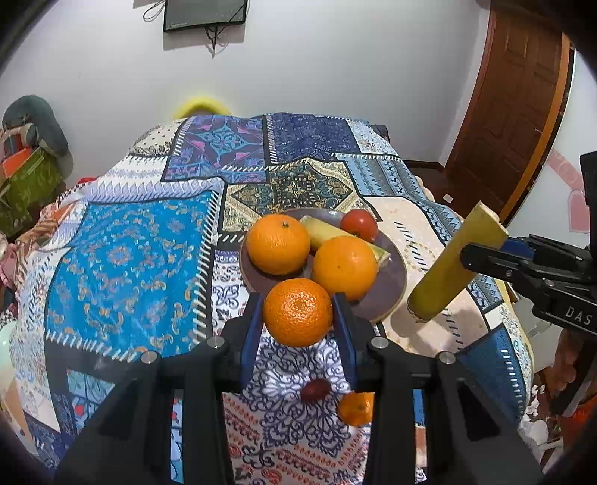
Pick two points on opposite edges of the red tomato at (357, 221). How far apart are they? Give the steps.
True size ≈ 4.6 cm
Endpoints: (344, 215), (377, 230)
Size in pixels = √((377 − 344)² + (230 − 215)²) = 36 px
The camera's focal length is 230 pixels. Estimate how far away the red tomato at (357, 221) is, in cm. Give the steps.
Distance from the camera = focal length × true size / size in pixels = 230 × 4.6 / 36 = 29.4 cm
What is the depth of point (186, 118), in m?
0.46
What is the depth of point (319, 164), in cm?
43.3
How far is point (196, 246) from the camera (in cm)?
24.9
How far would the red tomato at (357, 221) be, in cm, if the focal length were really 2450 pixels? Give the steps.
Distance from the camera = focal length × true size / size in pixels = 2450 × 4.6 / 36 = 313.1 cm
